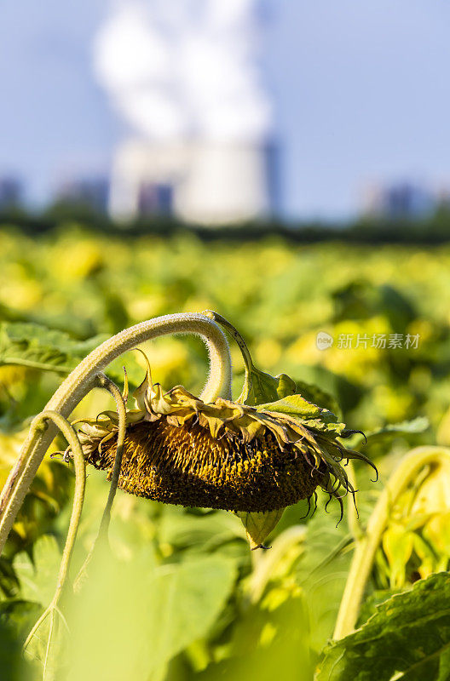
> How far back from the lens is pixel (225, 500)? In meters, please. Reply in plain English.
0.894 m.
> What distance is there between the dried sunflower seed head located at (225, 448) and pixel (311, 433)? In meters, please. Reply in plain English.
Roughly 0.060 m in a straight line.
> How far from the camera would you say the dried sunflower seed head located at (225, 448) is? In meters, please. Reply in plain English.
That's 0.878 m.
